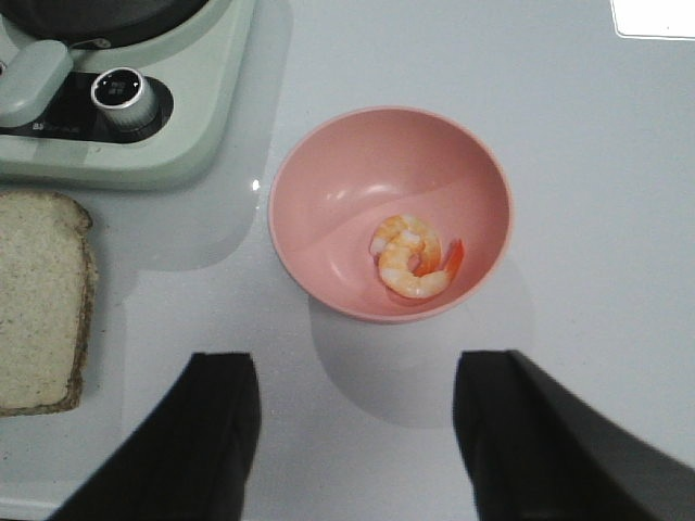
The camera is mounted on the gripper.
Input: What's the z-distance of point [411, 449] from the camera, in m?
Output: 0.301
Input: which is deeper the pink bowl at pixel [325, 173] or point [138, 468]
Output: pink bowl at pixel [325, 173]
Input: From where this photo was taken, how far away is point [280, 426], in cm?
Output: 30.9
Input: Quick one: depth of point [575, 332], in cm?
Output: 32.4
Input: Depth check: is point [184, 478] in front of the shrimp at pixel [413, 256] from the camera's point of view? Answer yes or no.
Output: yes
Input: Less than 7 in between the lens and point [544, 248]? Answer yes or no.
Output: no
